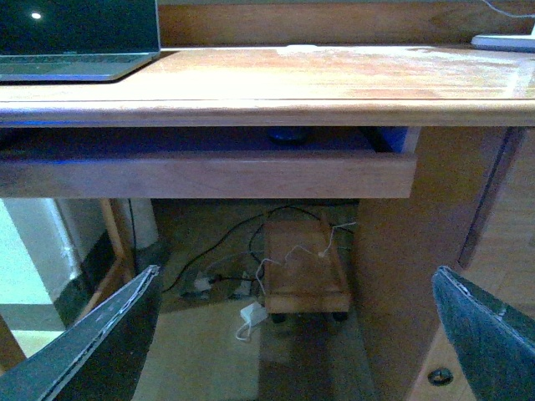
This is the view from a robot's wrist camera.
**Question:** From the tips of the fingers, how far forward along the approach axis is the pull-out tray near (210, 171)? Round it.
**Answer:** Approximately 10 in

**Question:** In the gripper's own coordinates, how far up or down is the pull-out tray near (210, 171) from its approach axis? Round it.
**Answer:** Down by 3 in

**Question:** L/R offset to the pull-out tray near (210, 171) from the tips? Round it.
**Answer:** Left by 3 in

